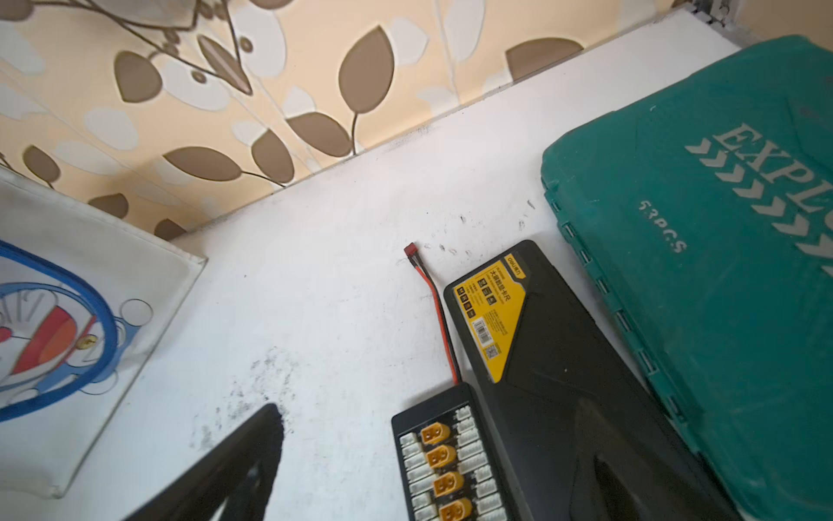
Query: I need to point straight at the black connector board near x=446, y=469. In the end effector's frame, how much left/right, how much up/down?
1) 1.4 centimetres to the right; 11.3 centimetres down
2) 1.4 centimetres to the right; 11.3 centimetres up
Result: 1
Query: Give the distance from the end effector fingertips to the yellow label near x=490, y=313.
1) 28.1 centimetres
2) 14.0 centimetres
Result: 2
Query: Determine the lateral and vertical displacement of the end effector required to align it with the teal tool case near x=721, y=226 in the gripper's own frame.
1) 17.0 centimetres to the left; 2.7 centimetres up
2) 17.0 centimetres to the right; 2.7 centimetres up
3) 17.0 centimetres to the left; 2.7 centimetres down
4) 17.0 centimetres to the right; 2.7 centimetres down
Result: 2
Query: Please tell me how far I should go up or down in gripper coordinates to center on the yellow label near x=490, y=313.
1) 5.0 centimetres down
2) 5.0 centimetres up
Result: 1
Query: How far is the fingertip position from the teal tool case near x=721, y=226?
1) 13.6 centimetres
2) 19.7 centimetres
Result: 2
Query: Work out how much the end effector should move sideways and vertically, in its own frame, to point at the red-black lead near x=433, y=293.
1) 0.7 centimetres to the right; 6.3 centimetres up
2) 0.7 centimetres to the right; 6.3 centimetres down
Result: 2
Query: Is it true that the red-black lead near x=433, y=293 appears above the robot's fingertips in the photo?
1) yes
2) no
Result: 1
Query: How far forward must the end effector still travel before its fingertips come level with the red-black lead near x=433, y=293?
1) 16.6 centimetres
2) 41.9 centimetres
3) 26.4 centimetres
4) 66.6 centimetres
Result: 1
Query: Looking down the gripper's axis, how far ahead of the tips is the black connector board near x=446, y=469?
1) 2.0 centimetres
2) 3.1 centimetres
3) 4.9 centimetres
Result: 3
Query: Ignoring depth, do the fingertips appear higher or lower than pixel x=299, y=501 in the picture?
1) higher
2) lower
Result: 1
